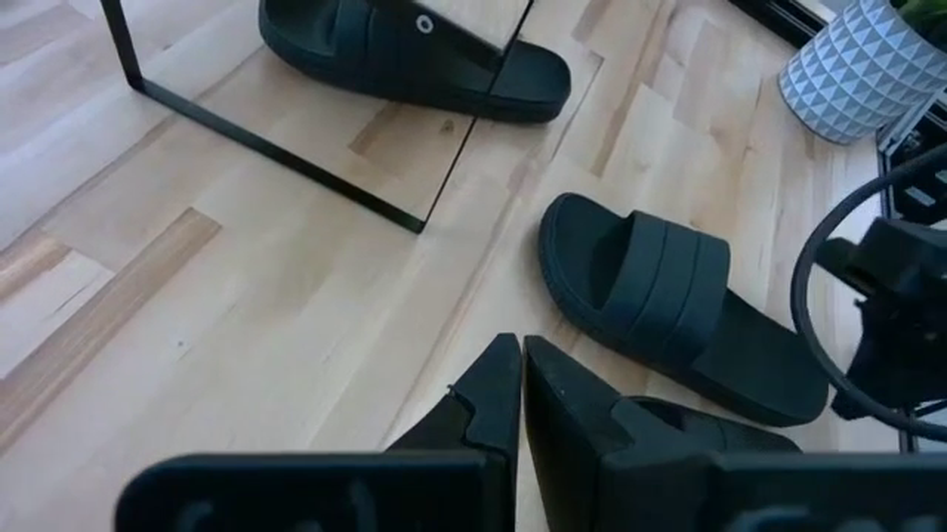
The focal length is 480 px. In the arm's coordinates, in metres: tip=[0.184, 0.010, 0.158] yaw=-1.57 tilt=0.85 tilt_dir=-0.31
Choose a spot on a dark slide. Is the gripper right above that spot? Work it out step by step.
Dark slide: pixel (637, 271)
Going straight down, the gripper lands at: (391, 441)
Error right in the image ≈ 0.139 m
Error up in the image ≈ 0.102 m
Image right, in the arm's axes = (cos(yaw), sin(yaw)) = (cos(-1.57), sin(-1.57)) = (0.001, -1.000)
Image up, in the arm's axes = (-sin(yaw), cos(yaw)) = (1.000, 0.001)
Move = error right × image right + error up × image up = 0.139 × (0.001, -1.000) + 0.102 × (1.000, 0.001) = (0.102, -0.139) m
Goal = tip + move = (0.184, 0.010) + (0.102, -0.139) = (0.286, -0.129) m
Distance to move = √(0.102² + (-0.139)²) = 0.172 m
Lined up (within 0.02 m)? 0.172 ≥ 0.02, so no
